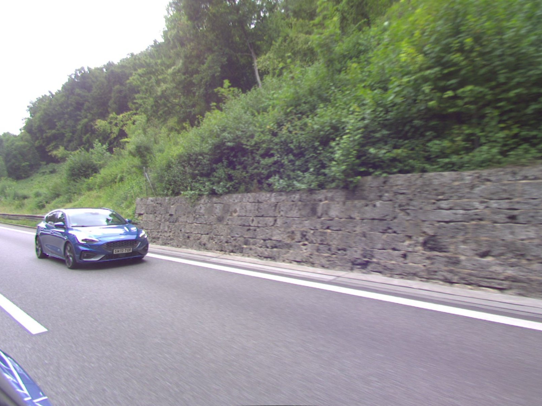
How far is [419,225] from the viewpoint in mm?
6173

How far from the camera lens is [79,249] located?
934 centimetres

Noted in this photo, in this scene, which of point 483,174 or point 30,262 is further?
point 30,262

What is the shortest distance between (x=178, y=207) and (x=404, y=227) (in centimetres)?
800

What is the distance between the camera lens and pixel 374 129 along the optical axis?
736 centimetres

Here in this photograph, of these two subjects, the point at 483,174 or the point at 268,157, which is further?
the point at 268,157

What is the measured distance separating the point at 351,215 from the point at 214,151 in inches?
209

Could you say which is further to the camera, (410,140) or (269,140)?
(269,140)

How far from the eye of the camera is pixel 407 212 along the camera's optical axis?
643 centimetres

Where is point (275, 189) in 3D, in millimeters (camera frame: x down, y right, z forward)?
(-375, 140, 9460)

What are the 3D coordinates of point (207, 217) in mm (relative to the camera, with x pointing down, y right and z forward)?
(440, -1966, 10584)

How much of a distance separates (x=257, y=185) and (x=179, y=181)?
3898 mm

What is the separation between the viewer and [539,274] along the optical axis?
15.8ft

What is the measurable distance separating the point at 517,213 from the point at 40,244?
11.3 meters

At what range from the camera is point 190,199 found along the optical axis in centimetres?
1144

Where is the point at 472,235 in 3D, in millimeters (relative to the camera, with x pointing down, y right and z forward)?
(538, 3361, 5540)

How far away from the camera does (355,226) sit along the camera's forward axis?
707 centimetres

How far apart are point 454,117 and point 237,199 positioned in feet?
19.1

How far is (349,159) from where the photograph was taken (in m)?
7.36

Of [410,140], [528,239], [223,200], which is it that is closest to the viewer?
[528,239]

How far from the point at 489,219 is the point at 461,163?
1.36 metres

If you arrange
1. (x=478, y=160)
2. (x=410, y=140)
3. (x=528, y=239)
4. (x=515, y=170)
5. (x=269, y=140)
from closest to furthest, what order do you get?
(x=528, y=239), (x=515, y=170), (x=478, y=160), (x=410, y=140), (x=269, y=140)

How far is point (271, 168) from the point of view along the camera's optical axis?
9202mm
